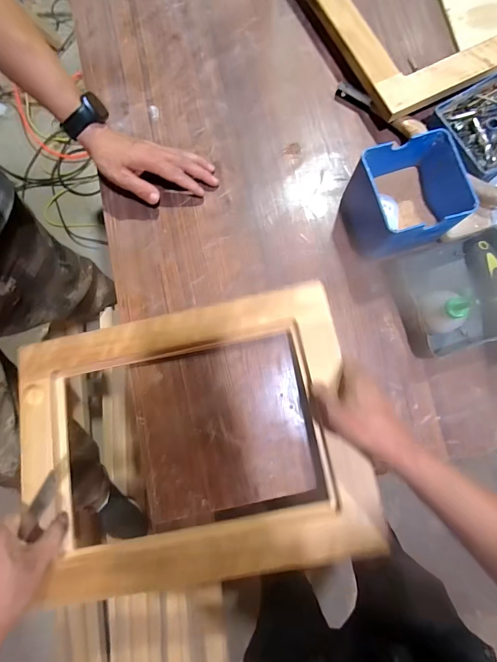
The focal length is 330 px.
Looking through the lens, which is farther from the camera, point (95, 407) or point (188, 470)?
point (95, 407)

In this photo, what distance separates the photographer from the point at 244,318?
47.0 cm

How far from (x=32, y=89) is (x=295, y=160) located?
1.227 ft

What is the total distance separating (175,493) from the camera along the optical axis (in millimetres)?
476

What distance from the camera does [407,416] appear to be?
0.485 meters

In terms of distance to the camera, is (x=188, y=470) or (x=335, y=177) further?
(x=335, y=177)

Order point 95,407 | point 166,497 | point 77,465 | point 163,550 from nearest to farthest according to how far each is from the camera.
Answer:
point 163,550, point 166,497, point 77,465, point 95,407

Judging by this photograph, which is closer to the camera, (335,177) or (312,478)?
(312,478)

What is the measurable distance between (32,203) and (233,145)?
116.1cm

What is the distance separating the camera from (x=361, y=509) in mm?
405

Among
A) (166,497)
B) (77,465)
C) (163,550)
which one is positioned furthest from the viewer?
(77,465)

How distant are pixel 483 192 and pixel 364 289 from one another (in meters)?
0.206

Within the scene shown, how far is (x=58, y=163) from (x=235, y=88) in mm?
1144

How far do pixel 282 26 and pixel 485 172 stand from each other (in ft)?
1.391

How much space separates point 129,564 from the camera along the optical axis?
419 mm

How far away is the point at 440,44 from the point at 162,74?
47.2 cm

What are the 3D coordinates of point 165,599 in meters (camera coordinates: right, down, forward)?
(-0.242, 0.788, 0.955)

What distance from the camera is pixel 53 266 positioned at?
732mm

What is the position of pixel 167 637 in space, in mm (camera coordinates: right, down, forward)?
(-235, 885, 940)

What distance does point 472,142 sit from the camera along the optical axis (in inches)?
20.08

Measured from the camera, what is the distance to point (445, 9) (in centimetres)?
55.6

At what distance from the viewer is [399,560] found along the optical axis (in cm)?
61.3

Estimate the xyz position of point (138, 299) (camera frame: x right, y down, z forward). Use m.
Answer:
(-0.176, -0.050, 0.522)
